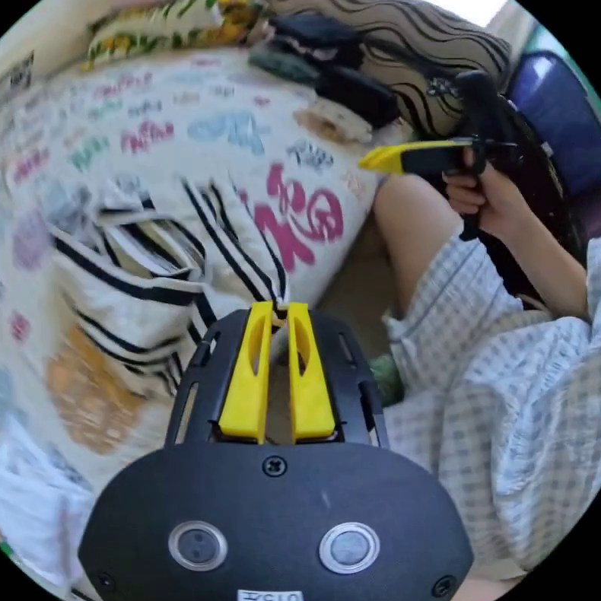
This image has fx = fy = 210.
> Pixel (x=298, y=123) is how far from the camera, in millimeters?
about 377 mm
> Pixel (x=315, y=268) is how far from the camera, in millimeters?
about 316 mm
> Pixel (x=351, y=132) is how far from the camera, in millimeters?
about 400 mm
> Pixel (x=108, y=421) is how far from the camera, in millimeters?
about 154 mm
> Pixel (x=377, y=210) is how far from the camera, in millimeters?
about 401 mm
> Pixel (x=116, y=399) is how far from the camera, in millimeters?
about 167 mm
